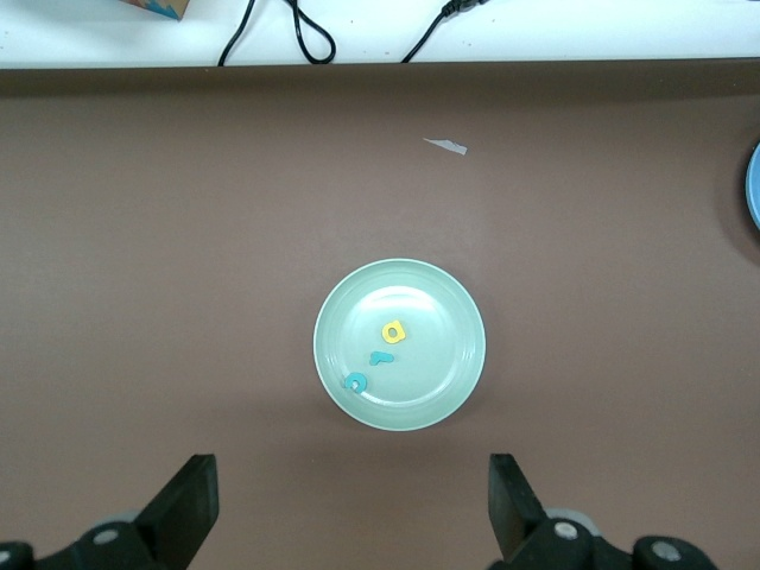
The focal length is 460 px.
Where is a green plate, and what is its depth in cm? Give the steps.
Pixel: (401, 394)
Opposite edges: (314, 344), (485, 344)
Size in pixels = 485 - 314 = 171 px
Physical size ≈ 19.7 cm
Distance = focal length * physical size / size in pixels = 460 * 19.7 / 171 = 53.0 cm
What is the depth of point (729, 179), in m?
0.56
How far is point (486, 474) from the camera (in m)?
0.54
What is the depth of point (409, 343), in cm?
54.5
